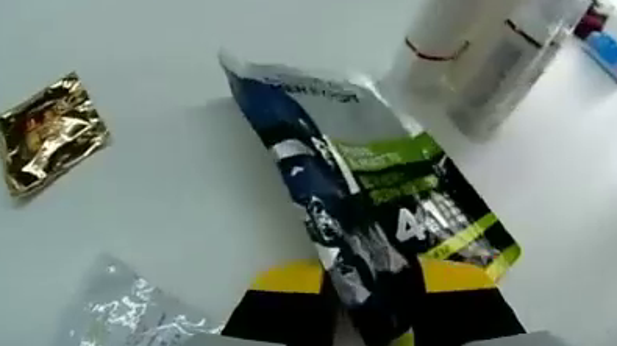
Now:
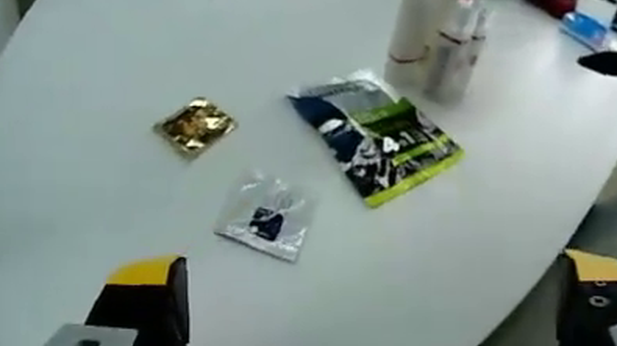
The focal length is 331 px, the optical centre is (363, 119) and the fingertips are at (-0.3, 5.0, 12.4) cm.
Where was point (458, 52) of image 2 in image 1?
[531, 60]
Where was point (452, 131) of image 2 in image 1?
[494, 198]
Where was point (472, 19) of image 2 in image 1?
[567, 11]
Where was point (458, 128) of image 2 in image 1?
[500, 184]
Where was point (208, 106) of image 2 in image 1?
[77, 93]
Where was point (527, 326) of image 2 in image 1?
out of view
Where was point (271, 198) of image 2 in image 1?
[140, 341]
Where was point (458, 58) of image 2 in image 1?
[526, 70]
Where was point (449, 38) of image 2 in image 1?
[523, 34]
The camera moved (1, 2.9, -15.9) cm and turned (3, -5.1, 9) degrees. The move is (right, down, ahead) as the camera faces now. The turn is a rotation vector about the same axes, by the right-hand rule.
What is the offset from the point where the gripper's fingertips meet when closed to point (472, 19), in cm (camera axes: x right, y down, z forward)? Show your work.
Same point in image 1: (567, 11)
Lens distortion: too large to triangulate
Estimated depth ≈ 31.4 cm
Right of the camera ≈ 11.1 cm
Down from the camera ≈ -10.2 cm
Offset = (right, down, depth) - fingertips = (11.1, -10.2, 31.4) - (-0.3, 5.0, 12.4) = (11.4, -15.2, 19.0) cm
Between the fingers? no
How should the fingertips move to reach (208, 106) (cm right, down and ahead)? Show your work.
Same point in image 1: (77, 93)
Lens distortion: too large to triangulate
Estimated depth ≈ 30.1 cm
Right of the camera ≈ -15.3 cm
Down from the camera ≈ -1.2 cm
Offset = (right, down, depth) - fingertips = (-15.3, -1.2, 30.1) - (-0.3, 5.0, 12.4) = (-15.0, -6.2, 17.7) cm
Between the fingers? no
